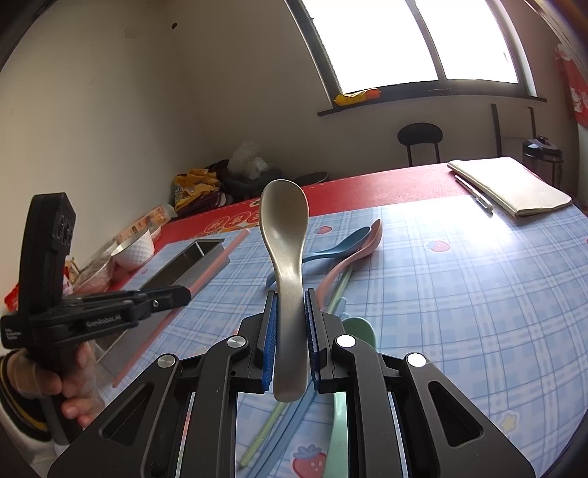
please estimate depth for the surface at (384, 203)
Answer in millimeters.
Around 368mm.
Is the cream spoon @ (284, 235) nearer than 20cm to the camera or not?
Yes.
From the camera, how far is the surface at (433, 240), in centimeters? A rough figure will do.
Around 24cm.
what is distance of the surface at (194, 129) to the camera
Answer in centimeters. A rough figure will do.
Around 125cm.
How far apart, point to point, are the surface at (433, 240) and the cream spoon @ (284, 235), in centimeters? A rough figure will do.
Around 20cm.
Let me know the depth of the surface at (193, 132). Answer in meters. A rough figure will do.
Around 1.25m.
